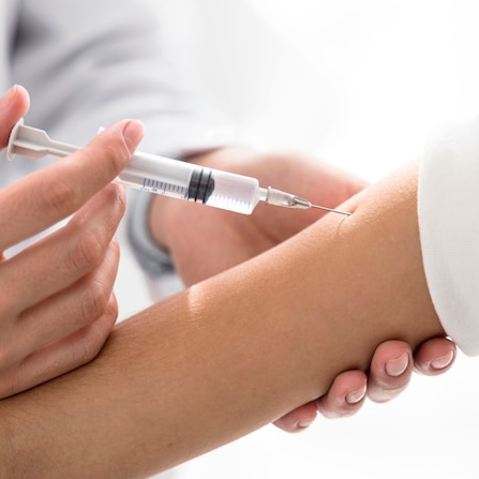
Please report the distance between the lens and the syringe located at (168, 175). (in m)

0.464 m

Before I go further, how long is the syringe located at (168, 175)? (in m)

0.133 m

